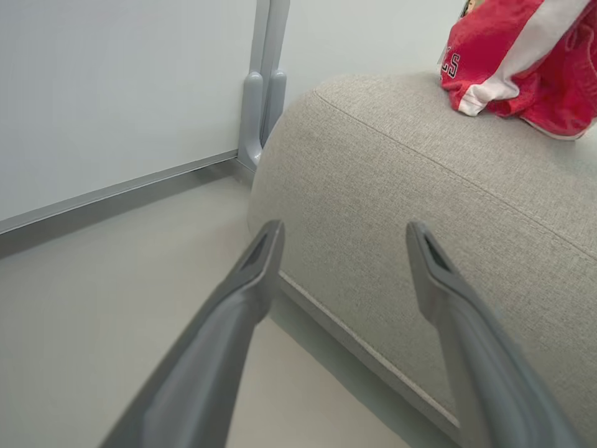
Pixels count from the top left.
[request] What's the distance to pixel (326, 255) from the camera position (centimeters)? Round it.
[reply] 32 cm
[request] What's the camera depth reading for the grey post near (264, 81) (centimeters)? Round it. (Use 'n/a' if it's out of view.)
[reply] 59 cm
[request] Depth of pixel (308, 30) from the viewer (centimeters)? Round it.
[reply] 59 cm
